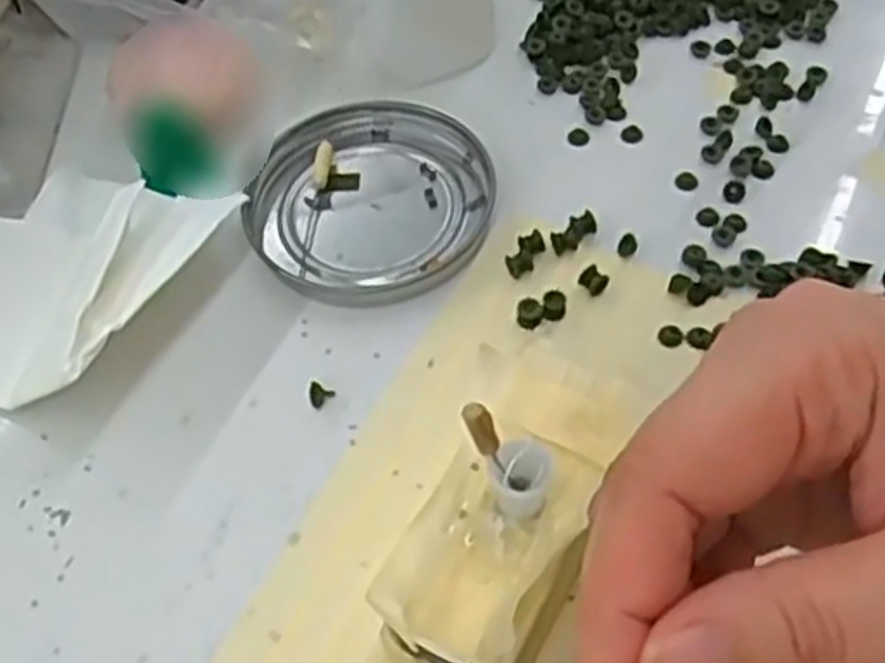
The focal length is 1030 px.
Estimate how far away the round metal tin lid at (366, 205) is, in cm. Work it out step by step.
Endpoints: (242, 207), (494, 207)
True span ≈ 8.2 cm
Apparent span = 494 - 242 = 252 px
Depth = focal length * true span / apparent span = 1030 * 8.2 / 252 = 33.5 cm
